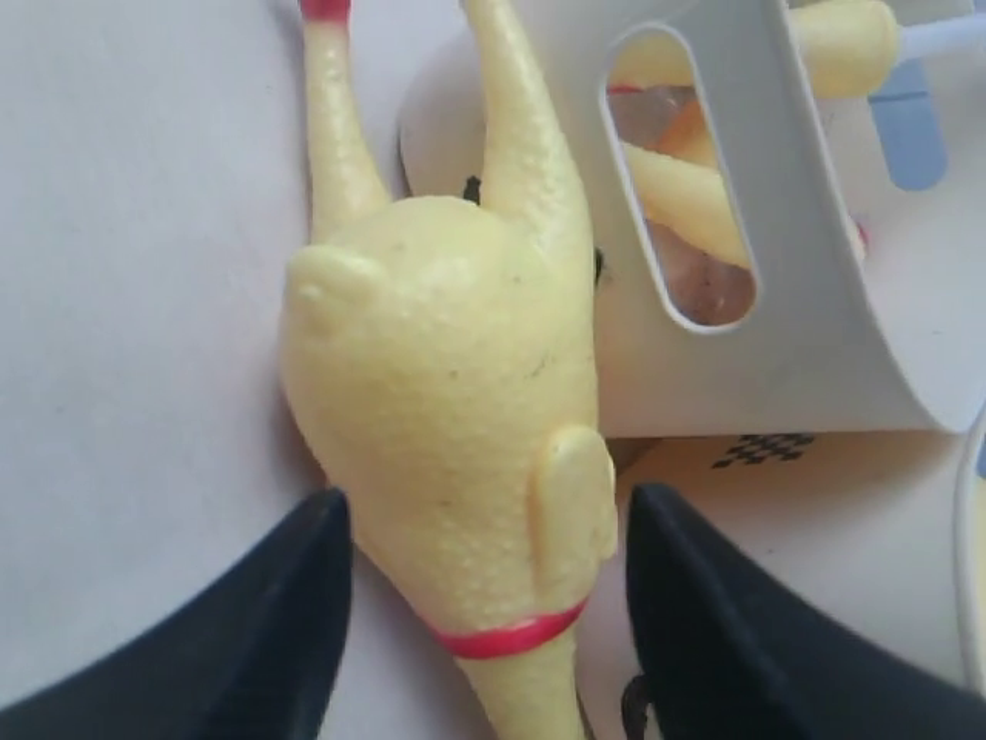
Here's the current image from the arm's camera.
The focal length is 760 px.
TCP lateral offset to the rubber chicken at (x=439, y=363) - left by 10 mm
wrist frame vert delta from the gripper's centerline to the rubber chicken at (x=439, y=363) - up by 6 mm
